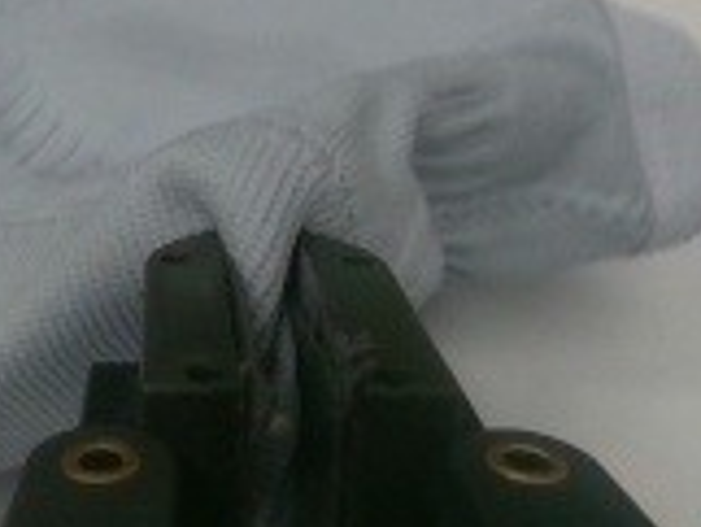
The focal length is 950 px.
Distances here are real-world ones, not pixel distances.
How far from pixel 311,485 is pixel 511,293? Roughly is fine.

About 14 cm

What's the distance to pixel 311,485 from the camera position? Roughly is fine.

About 9 cm

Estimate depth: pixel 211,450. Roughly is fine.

About 8 cm

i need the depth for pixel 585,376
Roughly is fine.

About 21 cm

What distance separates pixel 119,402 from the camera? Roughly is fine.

About 9 cm

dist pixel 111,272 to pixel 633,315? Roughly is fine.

About 13 cm

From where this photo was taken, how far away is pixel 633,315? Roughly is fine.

About 22 cm

